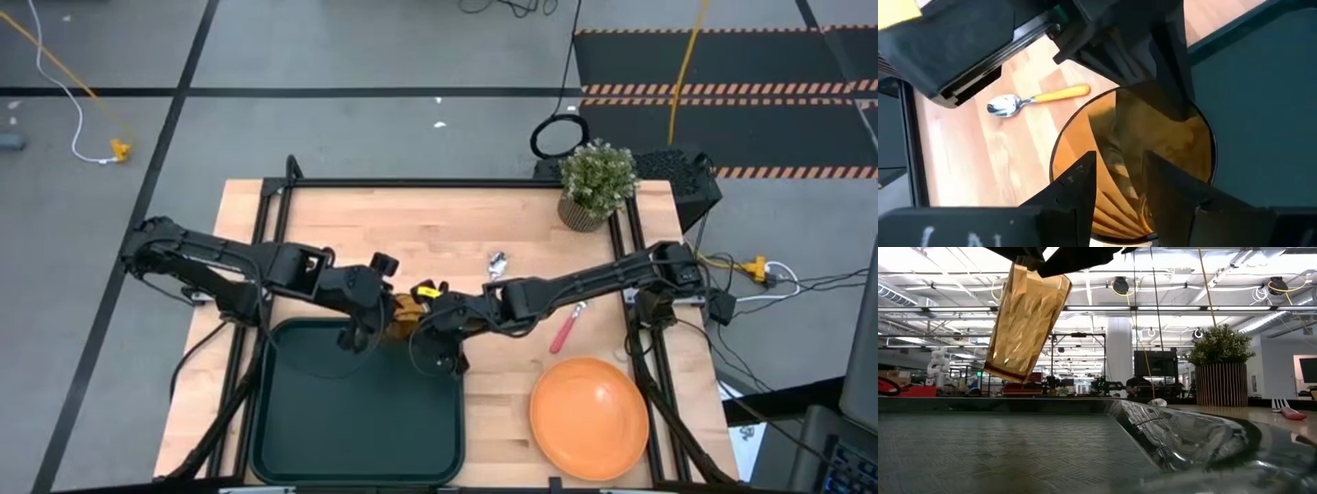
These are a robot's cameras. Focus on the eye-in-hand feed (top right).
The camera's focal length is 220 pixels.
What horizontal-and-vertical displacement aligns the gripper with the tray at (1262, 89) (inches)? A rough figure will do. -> 8in right and 0in up
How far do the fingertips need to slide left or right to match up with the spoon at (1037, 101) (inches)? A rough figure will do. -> 5in left
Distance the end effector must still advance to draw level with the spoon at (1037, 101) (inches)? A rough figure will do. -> 11in
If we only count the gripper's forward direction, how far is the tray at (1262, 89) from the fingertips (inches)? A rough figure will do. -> 7in
